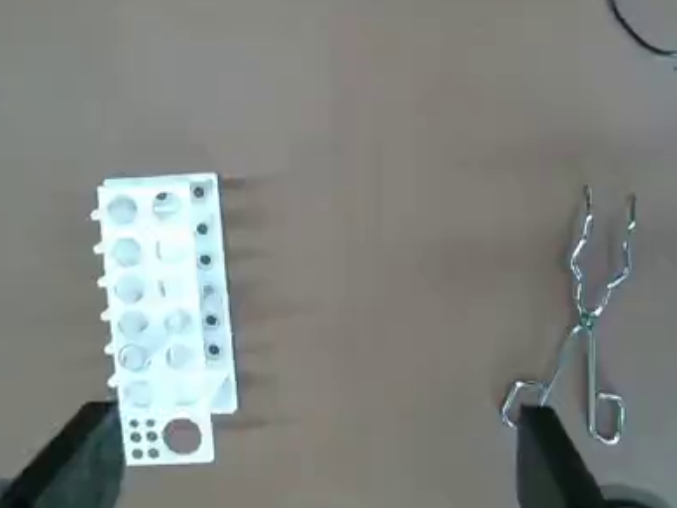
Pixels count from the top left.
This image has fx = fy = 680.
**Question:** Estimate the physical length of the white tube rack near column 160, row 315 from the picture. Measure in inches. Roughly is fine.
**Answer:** About 9 inches, I think.

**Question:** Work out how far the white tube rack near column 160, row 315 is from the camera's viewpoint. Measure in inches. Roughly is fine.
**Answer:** Maybe 20 inches.

